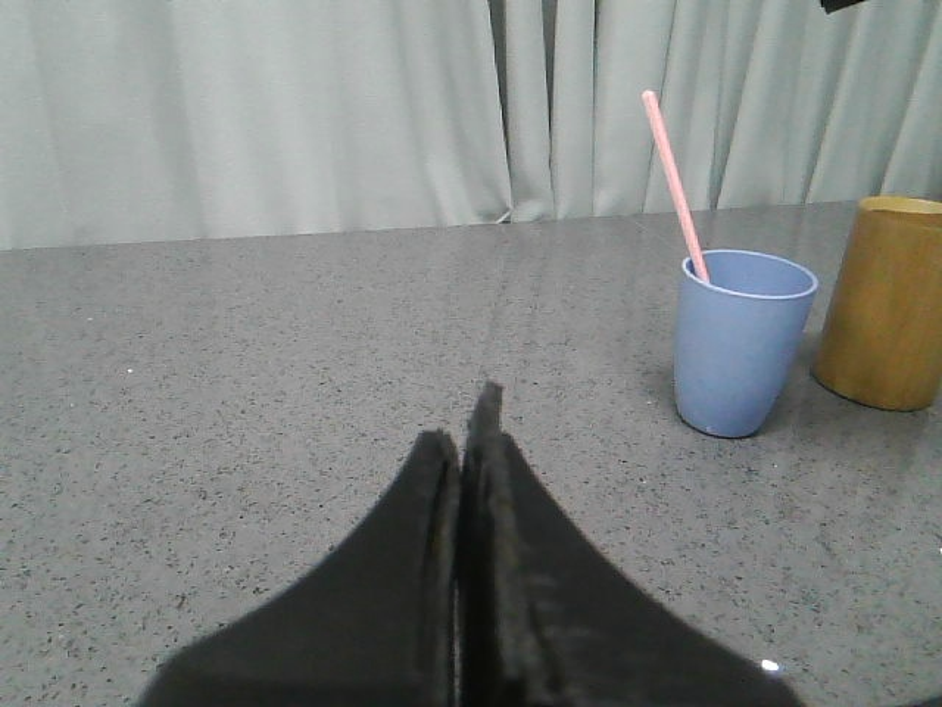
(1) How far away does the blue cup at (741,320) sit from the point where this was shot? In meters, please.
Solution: 0.418 m.
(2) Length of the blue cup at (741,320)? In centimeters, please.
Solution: 12.0 cm.
